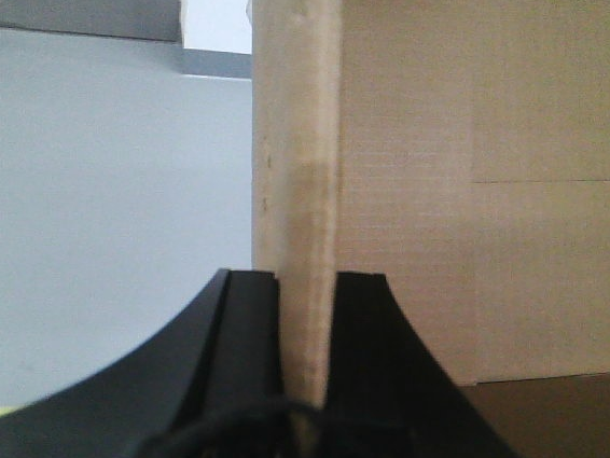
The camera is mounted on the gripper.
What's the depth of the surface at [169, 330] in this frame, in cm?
~9 cm.
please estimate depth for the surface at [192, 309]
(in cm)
~10 cm.
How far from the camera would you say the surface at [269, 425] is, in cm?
~8 cm.
